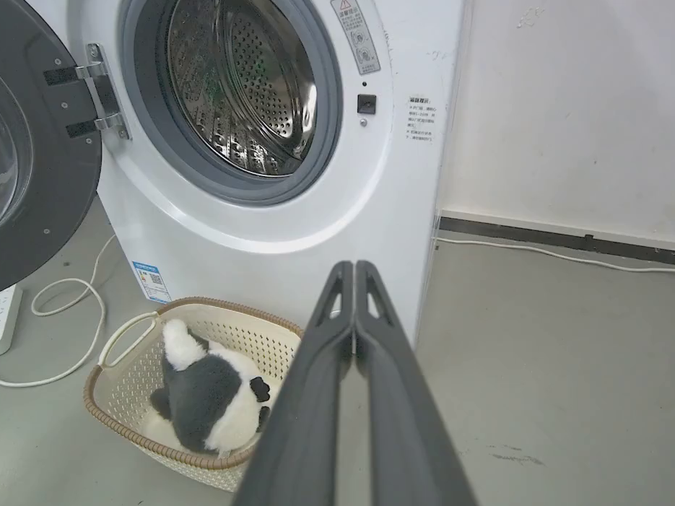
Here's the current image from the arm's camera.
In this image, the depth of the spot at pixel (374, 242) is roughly 0.51 meters.
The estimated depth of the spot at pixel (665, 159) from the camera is 0.78 meters.
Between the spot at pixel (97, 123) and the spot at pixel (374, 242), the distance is 0.46 meters.
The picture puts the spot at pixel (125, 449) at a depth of 0.58 meters.
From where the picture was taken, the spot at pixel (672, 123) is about 0.74 meters away.
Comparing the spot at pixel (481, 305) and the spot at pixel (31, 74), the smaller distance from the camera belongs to the spot at pixel (31, 74).
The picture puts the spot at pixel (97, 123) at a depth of 0.54 meters.
